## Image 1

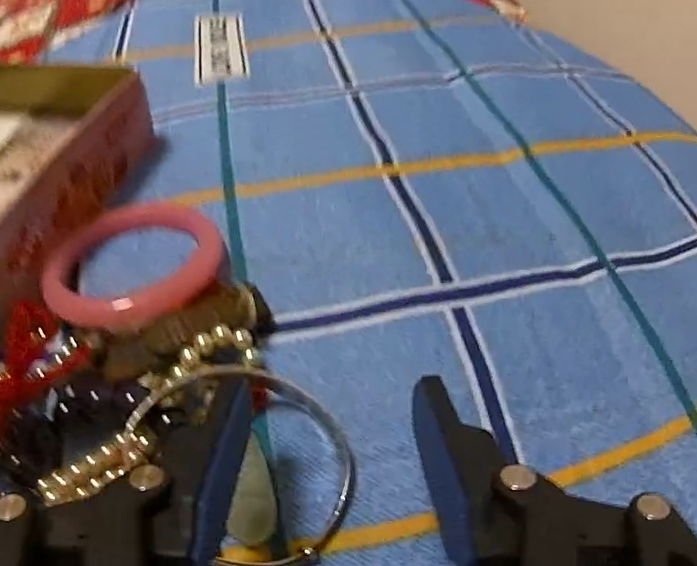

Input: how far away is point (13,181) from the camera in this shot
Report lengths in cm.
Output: 21.5
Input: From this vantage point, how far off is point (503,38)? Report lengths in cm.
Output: 30.5
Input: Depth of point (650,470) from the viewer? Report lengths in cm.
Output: 13.2
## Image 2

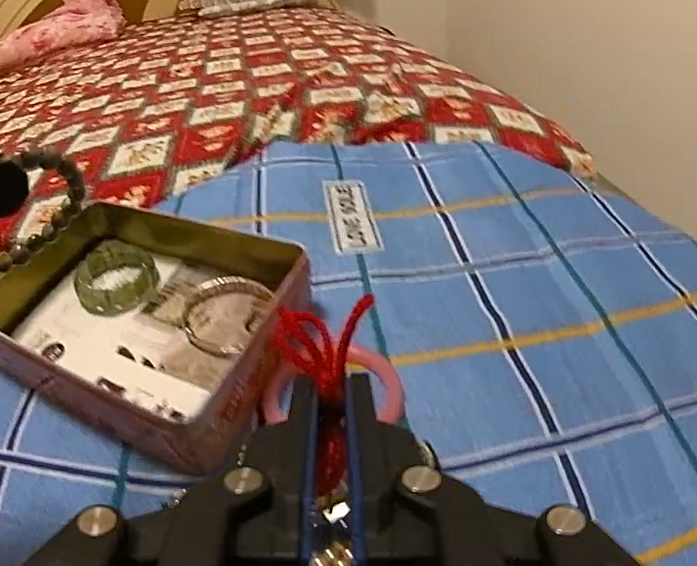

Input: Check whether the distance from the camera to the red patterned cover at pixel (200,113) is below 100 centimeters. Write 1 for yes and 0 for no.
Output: 1
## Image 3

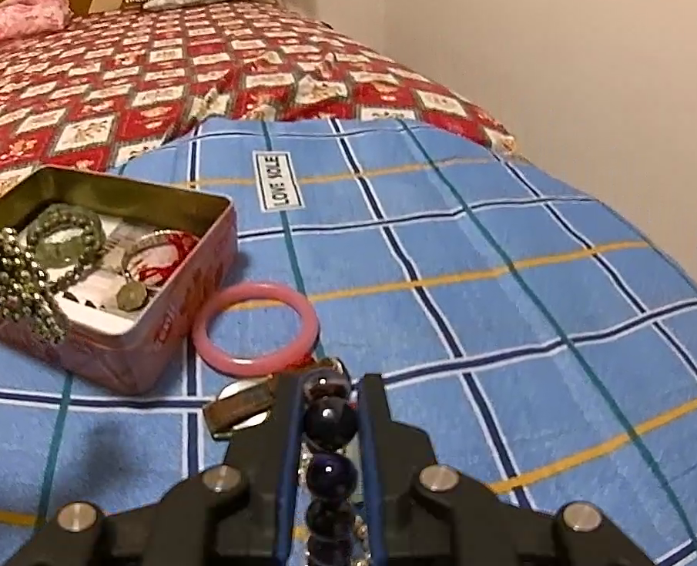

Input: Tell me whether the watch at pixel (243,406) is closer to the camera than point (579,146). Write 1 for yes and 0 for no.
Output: 1
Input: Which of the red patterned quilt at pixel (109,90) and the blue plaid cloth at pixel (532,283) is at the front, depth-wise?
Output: blue plaid cloth
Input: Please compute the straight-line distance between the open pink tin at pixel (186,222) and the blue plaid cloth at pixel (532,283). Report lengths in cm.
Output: 26.4
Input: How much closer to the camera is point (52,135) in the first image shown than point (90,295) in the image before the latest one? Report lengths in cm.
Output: 6.0
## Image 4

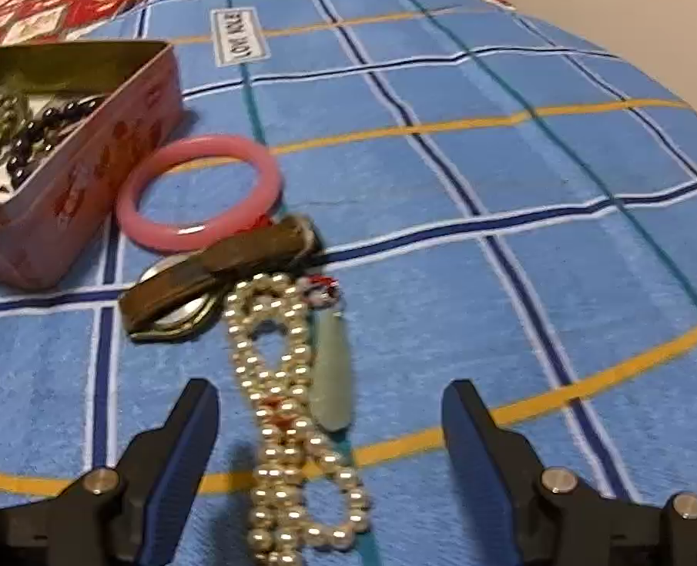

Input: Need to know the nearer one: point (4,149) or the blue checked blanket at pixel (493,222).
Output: blue checked blanket at pixel (493,222)
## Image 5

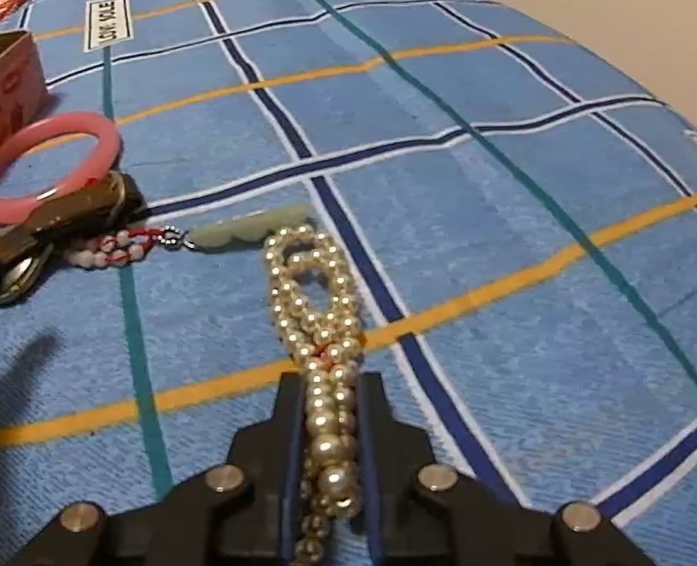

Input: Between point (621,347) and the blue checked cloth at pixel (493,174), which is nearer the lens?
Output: point (621,347)
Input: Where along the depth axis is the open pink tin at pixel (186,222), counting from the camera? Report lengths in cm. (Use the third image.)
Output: 34.8
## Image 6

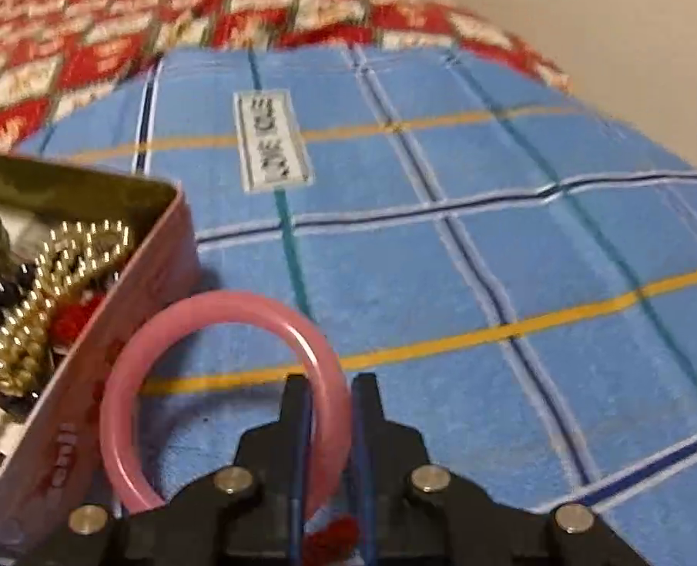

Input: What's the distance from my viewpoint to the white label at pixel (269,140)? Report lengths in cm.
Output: 26.9
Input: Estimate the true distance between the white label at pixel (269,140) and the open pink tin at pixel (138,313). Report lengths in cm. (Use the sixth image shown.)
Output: 15.4
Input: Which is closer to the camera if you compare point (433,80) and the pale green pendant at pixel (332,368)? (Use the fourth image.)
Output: pale green pendant at pixel (332,368)
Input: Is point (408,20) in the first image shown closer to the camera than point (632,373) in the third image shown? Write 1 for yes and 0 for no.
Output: 0
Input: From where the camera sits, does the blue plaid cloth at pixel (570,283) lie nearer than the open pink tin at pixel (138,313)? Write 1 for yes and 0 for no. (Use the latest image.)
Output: 0
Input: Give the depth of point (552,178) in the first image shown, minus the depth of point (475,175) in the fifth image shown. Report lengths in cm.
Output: 3.7
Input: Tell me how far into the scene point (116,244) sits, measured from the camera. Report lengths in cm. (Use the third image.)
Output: 34.1
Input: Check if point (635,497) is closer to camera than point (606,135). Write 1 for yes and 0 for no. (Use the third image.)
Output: 1
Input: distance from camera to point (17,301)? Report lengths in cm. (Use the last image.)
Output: 16.9
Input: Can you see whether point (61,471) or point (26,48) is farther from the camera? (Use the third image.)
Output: point (26,48)
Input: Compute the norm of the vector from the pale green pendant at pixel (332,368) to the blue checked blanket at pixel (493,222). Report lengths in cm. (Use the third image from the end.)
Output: 9.6
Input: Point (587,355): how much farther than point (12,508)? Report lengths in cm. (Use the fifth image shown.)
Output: 3.6
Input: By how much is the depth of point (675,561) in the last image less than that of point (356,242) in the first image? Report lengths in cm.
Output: 8.1
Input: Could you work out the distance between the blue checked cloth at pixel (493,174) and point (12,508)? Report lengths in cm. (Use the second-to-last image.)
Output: 20.5
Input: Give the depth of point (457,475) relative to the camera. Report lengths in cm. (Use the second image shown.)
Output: 21.9
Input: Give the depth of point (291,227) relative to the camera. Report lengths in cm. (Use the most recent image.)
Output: 22.4
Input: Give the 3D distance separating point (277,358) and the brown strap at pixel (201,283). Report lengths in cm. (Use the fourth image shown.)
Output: 3.7
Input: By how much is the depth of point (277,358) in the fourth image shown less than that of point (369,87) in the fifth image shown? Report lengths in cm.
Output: 7.2
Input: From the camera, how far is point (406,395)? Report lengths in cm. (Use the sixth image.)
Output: 16.7
